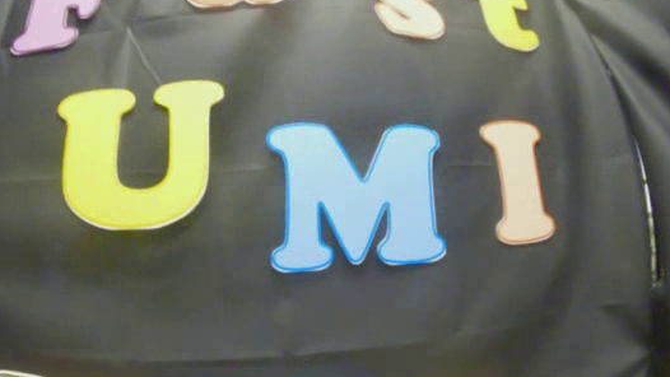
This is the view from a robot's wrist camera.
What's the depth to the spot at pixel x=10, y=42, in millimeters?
Somewhere near 728 mm.
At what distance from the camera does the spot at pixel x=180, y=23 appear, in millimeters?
Estimated at 846 mm.
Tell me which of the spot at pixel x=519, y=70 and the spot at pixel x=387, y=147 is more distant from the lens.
Looks like the spot at pixel x=519, y=70.
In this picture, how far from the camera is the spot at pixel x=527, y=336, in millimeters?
Looks like 884 mm.
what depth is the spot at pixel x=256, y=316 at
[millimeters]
Looks like 749 mm.
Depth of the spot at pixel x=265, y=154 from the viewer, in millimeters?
That's 822 mm.
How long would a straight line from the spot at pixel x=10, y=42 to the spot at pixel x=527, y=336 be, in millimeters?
Around 1549 mm, point to point.
